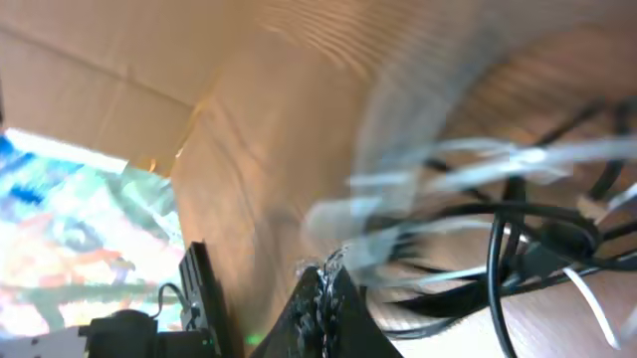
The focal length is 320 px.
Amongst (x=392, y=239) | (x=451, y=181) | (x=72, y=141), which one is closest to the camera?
(x=451, y=181)

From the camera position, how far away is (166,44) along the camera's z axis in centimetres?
72.2

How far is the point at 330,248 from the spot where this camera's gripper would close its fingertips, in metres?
0.261

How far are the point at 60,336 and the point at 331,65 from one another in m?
0.443

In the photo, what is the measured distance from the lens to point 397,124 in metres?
0.329

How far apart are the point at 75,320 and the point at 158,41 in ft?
3.027

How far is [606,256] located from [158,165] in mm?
903

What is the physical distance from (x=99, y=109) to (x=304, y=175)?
1.963 feet

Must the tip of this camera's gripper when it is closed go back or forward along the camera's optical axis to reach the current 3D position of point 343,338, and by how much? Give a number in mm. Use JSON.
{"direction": "back", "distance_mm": 39}

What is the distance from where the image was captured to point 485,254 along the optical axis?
0.235 metres

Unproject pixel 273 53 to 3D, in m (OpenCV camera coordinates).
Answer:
(-0.078, -0.229, 0.595)

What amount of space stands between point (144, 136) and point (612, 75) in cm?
86.8

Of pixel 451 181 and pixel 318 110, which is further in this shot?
pixel 318 110

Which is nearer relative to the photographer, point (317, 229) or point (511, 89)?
point (511, 89)

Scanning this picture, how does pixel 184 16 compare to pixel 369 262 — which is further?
pixel 184 16

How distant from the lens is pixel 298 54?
0.526 m

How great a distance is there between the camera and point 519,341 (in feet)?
0.675

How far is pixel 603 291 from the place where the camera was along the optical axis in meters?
0.183

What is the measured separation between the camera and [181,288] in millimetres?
557

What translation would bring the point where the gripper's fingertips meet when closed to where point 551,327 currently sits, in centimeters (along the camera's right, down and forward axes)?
(14.5, 5.7, 10.1)

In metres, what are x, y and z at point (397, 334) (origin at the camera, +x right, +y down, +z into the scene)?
(0.068, 0.131, 0.267)

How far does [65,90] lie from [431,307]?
0.827m

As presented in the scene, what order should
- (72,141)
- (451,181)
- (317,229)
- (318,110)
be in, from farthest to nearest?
(72,141), (318,110), (317,229), (451,181)

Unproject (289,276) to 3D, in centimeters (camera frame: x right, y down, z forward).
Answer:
(-3.2, 12.0, 38.9)

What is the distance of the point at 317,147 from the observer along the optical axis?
0.419 metres

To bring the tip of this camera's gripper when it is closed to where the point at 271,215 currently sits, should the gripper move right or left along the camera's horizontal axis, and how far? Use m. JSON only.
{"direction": "left", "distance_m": 0.062}

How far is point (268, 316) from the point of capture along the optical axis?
40.0 cm
